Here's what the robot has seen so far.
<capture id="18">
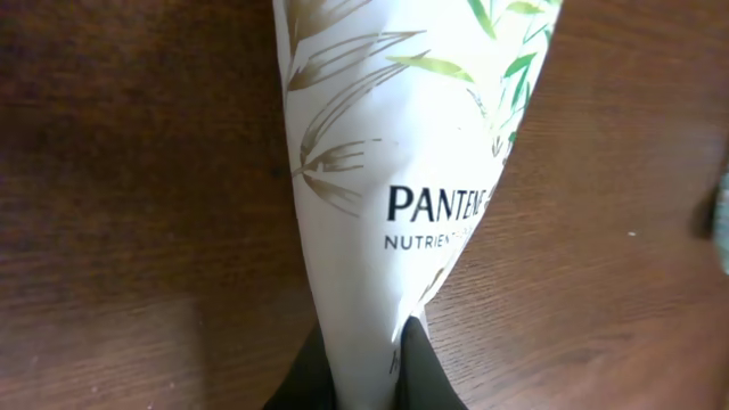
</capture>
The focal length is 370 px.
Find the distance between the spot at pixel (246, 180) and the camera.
9.1 cm

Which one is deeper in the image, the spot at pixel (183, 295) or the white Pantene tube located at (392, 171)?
the spot at pixel (183, 295)

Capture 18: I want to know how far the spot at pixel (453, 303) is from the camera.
14.2 cm

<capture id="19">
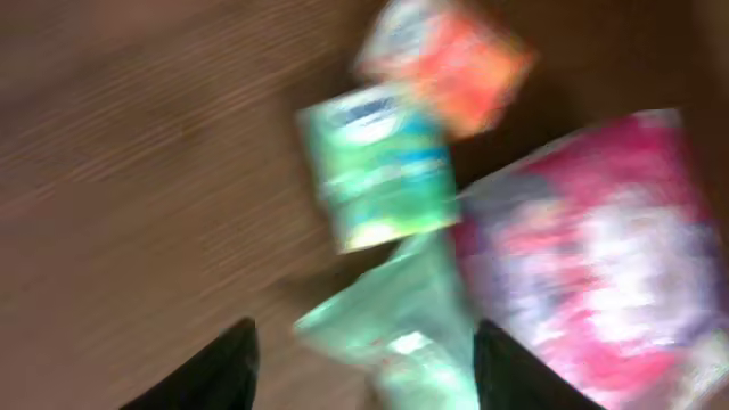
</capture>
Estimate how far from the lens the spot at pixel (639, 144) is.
19.1 cm

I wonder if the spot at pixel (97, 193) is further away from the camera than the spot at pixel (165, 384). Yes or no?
yes

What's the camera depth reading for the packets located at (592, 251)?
17.5 cm

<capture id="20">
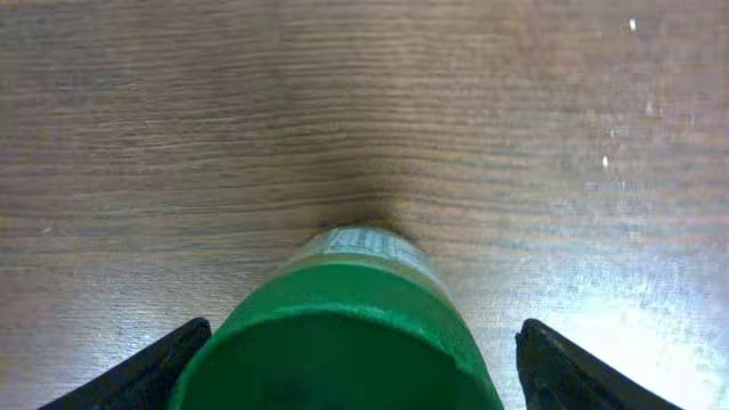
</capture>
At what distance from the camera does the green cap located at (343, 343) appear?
6.4 cm

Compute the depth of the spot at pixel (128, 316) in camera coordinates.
15.6 cm

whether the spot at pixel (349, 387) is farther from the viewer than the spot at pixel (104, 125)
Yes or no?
no

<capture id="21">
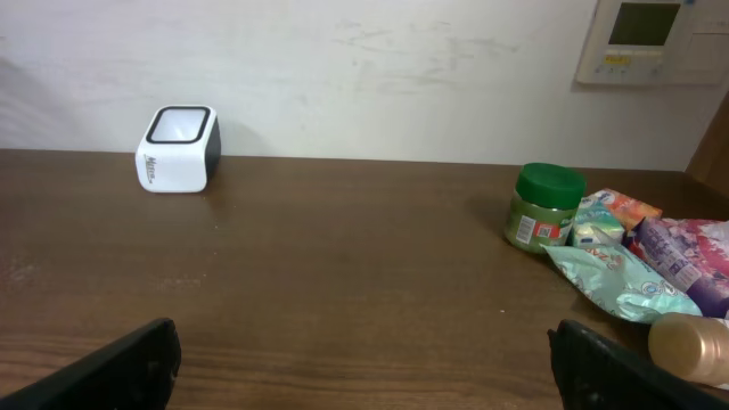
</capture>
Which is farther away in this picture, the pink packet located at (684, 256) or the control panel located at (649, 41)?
the control panel

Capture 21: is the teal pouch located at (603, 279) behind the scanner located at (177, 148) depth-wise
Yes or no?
no

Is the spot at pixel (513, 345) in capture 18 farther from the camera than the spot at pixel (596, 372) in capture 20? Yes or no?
yes

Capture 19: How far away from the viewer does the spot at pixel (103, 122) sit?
17.9 cm

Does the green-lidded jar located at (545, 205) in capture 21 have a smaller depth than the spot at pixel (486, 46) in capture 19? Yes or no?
no

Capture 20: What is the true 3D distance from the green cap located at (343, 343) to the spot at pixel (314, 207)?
8.7 cm

